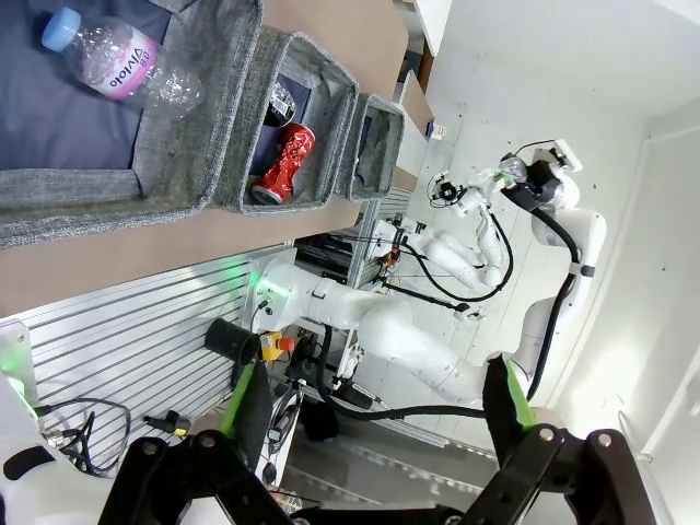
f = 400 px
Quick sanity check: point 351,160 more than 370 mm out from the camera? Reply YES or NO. YES
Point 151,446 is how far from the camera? approximately 90 mm
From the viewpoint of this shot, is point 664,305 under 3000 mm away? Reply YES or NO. YES
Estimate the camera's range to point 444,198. approximately 2027 mm
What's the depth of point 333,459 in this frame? approximately 3320 mm
